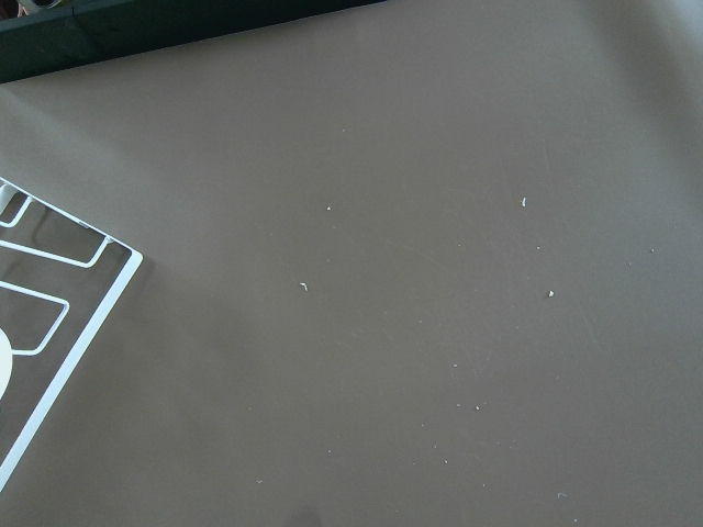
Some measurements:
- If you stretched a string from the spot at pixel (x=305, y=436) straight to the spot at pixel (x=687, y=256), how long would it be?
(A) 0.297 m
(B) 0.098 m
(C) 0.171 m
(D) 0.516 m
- A
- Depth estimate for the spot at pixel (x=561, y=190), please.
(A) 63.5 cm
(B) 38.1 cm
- B
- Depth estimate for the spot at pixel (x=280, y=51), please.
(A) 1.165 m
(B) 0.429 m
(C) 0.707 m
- B
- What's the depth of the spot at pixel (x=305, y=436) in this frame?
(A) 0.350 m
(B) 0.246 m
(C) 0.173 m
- A
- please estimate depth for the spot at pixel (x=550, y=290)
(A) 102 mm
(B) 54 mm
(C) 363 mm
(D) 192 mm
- C
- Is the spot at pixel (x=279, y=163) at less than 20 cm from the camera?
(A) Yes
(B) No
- B
